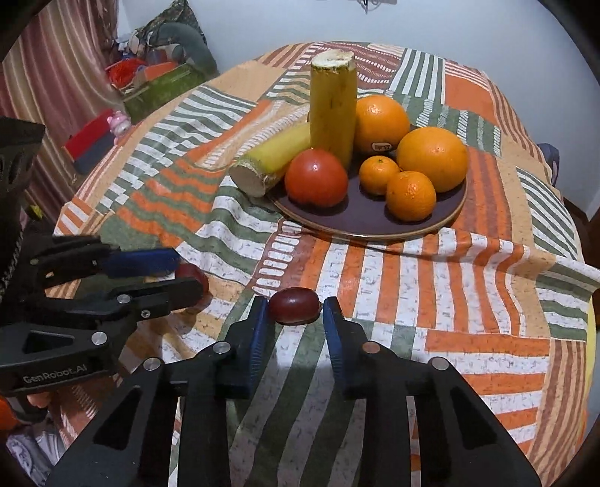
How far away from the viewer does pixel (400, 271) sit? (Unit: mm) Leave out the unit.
131
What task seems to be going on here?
A gripper seems to be picking up a small dark red fruit, perhaps to put it on the plate.
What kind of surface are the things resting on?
A patterned, striped cloth
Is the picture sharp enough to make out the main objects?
Yes, the main objects are in clear focus.
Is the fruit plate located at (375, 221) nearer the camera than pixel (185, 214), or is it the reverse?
fruit plate located at (375, 221)
